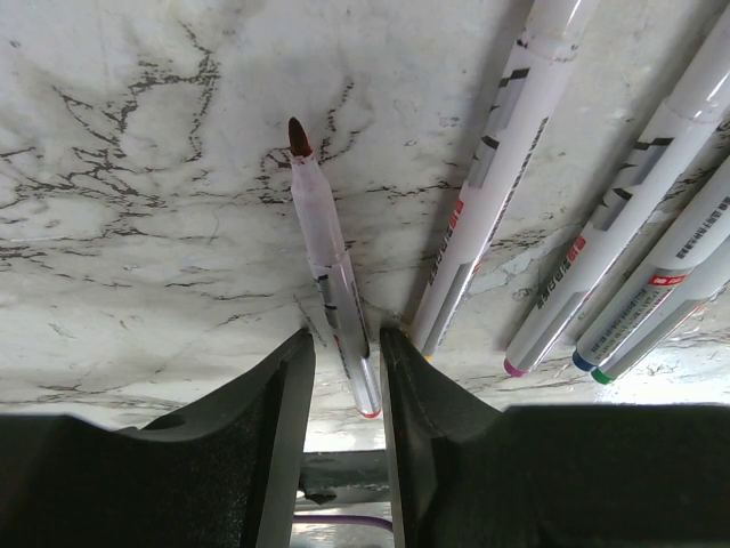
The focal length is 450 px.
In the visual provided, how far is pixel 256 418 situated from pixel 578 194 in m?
0.082

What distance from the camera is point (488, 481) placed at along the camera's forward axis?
1.56 inches

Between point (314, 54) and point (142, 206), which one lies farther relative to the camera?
point (142, 206)

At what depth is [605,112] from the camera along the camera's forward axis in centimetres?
8.3

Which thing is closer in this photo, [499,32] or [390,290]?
[499,32]

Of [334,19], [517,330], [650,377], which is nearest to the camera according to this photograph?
[334,19]

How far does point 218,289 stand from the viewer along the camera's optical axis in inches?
5.03

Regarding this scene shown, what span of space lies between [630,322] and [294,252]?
0.310ft

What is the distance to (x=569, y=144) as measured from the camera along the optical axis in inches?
3.49

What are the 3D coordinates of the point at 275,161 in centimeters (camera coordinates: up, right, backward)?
(2.4, -1.9, -9.2)

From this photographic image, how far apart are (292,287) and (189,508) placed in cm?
7.8

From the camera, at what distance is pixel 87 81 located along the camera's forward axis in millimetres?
78

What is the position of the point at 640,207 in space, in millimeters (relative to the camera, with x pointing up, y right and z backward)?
(15, 55, -89)

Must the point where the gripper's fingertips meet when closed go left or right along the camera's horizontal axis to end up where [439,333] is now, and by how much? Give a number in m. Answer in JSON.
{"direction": "right", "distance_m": 0.028}

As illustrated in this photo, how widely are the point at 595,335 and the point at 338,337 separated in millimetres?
79

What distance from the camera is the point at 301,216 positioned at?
0.325ft

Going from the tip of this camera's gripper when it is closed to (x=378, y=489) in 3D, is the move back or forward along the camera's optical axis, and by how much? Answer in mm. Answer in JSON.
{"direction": "forward", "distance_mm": 165}

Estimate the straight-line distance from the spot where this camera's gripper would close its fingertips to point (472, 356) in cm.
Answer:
4.7

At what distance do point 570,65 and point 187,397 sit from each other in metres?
0.183

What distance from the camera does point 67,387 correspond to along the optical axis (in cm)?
18.1

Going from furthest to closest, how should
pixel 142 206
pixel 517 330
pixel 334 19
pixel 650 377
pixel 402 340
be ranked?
pixel 650 377 → pixel 517 330 → pixel 402 340 → pixel 142 206 → pixel 334 19

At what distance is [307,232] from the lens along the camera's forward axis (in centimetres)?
10.2

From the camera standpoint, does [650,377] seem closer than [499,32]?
No

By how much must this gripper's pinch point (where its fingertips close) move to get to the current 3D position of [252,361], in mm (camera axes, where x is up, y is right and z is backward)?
(-11, -35, -14)

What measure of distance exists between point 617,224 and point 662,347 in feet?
0.294

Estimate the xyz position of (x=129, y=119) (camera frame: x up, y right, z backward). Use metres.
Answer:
(0.030, -0.045, -0.084)

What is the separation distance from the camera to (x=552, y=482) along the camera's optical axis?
1.22 inches
